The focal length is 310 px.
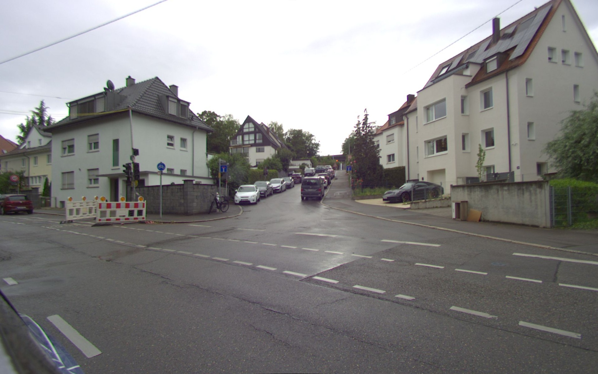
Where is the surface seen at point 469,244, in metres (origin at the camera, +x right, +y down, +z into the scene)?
(4.23, 1.38, 7.51)

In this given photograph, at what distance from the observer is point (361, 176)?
1230 inches

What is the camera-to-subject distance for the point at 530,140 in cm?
2154

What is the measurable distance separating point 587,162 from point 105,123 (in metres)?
30.9

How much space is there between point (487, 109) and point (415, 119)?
8.47 m

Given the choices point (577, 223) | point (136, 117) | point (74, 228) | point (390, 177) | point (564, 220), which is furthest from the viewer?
point (390, 177)

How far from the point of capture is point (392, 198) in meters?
21.1

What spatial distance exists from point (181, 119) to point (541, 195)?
26.7m

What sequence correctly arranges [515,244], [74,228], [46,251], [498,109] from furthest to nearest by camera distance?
[498,109]
[74,228]
[46,251]
[515,244]

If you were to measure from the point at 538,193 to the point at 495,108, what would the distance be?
50.4 feet

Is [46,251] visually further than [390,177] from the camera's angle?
No

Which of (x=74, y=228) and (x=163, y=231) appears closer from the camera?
(x=163, y=231)

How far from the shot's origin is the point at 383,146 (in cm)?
4708

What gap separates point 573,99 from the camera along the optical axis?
75.1ft

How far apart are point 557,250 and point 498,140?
19.1 meters

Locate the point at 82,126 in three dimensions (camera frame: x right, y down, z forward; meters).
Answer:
(-18.89, -5.17, 27.73)

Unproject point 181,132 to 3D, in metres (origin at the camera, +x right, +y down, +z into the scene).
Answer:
(-10.38, -4.79, 28.64)

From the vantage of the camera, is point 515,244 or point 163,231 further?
point 163,231

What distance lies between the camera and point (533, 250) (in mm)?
6857

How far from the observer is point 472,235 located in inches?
352

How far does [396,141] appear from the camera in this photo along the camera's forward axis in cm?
4410

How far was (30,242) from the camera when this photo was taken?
956cm

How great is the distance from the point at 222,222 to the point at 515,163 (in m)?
20.2
